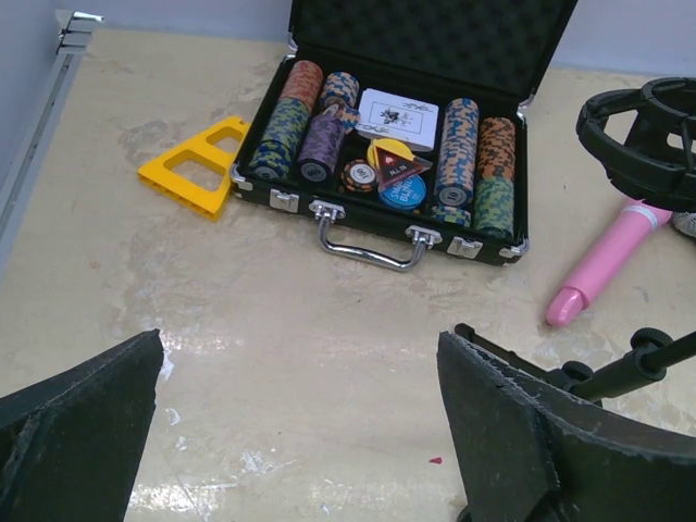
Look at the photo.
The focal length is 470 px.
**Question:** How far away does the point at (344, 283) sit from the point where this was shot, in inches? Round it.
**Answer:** 18 in

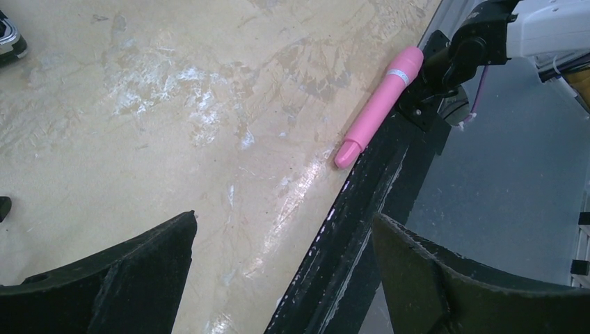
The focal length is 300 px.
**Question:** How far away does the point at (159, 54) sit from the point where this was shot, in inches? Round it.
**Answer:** 13 in

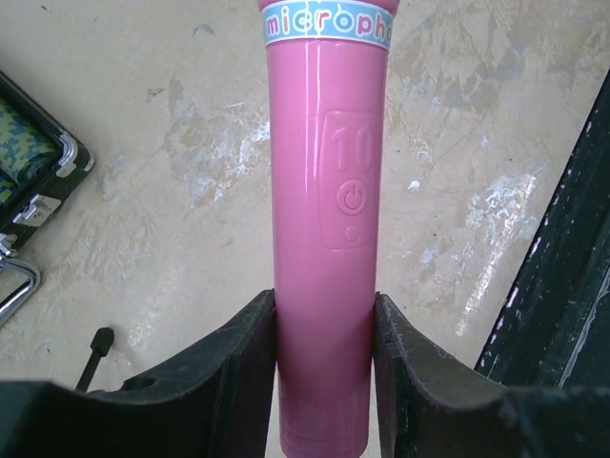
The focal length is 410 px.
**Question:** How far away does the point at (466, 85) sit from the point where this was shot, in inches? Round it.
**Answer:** 13 in

